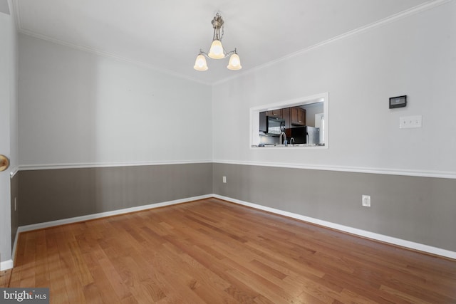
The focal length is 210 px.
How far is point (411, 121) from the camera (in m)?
2.188
